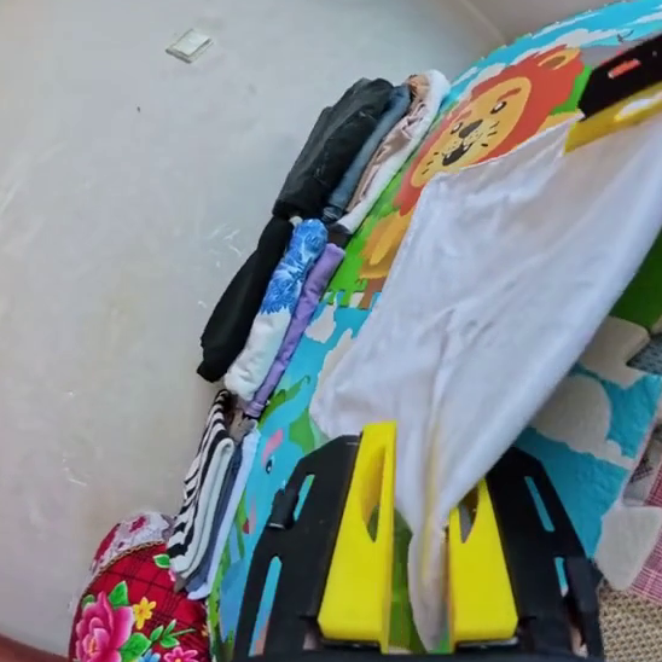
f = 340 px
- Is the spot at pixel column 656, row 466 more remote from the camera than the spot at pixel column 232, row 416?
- No
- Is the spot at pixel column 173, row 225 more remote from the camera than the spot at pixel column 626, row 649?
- Yes
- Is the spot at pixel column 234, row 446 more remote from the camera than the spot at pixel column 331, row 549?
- Yes
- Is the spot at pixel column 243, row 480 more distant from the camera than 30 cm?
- Yes
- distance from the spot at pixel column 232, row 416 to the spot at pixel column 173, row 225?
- 57.3 cm
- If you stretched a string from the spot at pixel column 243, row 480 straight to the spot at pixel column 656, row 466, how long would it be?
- 64.0 cm
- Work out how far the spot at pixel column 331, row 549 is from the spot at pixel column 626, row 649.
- 18.0 cm
